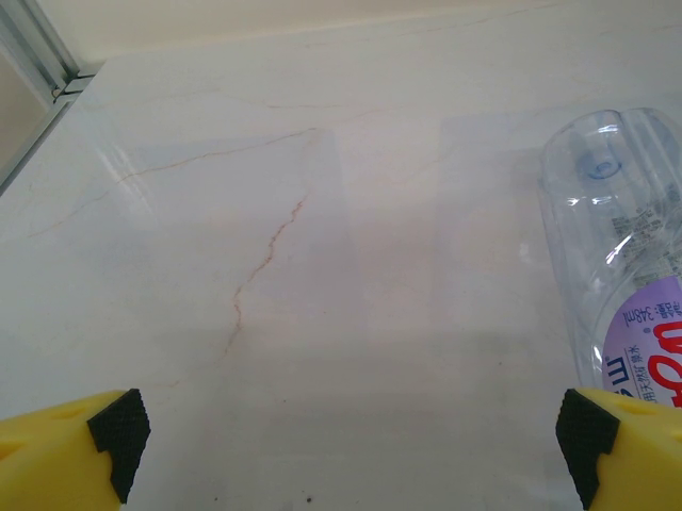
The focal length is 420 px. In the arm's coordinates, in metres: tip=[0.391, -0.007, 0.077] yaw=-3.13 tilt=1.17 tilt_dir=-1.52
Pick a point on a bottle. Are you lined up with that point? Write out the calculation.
Bottle: at (612, 178)
Where the gripper would land if lowered straight down: (369, 480)
Error right in the picture ≈ 0.118 m
Error up in the picture ≈ 0.114 m
Picture right, in the arm's axes = (cos(yaw), sin(yaw)) = (cos(-3.13), sin(-3.13)) = (-1.000, -0.012)
Picture up, in the arm's axes = (-sin(yaw), cos(yaw)) = (0.012, -1.000)
Move = error right × picture right + error up × picture up = 0.118 × (-1.000, -0.012) + 0.114 × (0.012, -1.000) = (-0.117, -0.115) m
New position = tip + move = (0.391, -0.007) + (-0.117, -0.115) = (0.274, -0.122) m
Length of the move = √((-0.117)² + (-0.115)²) = 0.164 m
Lined up (within 0.02 m)? 0.164 ≥ 0.02, so no
